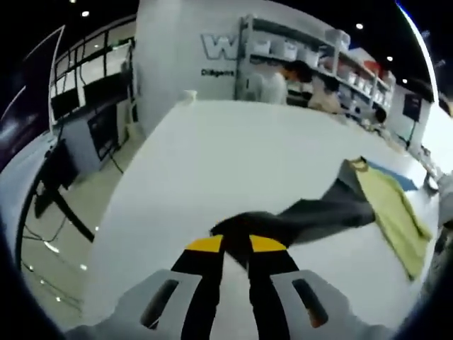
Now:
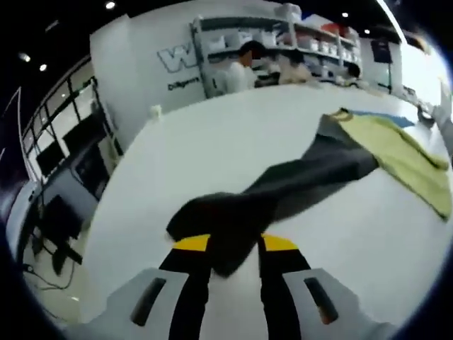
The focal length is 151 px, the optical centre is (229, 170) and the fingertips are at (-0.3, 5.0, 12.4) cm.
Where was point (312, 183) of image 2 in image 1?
[324, 222]
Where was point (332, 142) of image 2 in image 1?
[346, 189]
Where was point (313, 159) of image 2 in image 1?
[330, 202]
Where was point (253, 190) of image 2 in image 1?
[282, 214]
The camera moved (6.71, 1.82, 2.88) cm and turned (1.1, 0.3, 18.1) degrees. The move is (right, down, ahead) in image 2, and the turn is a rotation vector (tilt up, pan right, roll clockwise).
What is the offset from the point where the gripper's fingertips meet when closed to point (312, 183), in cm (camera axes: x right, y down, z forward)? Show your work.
In image 1: (324, 222)
Lens distortion: too large to triangulate
Depth ≈ 16.6 cm
Right of the camera ≈ 10.2 cm
Down from the camera ≈ 1.6 cm
From the fingertips = (right, down, depth) − fingertips = (10.2, 1.6, 16.6) − (-0.3, 5.0, 12.4) = (10.5, -3.4, 4.2) cm
Between the fingers? no
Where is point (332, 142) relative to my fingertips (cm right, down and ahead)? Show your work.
In image 1: (346, 189)
Lens distortion: too large to triangulate
Depth ≈ 23.1 cm
Right of the camera ≈ 19.2 cm
Down from the camera ≈ -5.4 cm
From the fingertips = (right, down, depth) − fingertips = (19.2, -5.4, 23.1) − (-0.3, 5.0, 12.4) = (19.5, -10.4, 10.7) cm
Between the fingers? no
